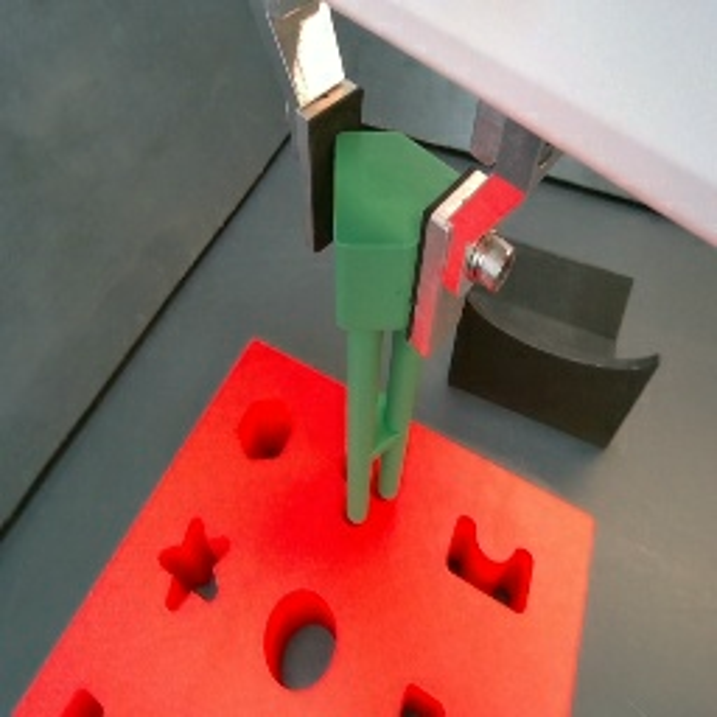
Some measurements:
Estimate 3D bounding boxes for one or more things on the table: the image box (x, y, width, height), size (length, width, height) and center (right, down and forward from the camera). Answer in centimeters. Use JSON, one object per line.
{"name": "black curved plastic block", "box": [448, 244, 210, 204], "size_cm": [11.7, 10.5, 6.4], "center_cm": [14.1, -2.3, 33.1]}

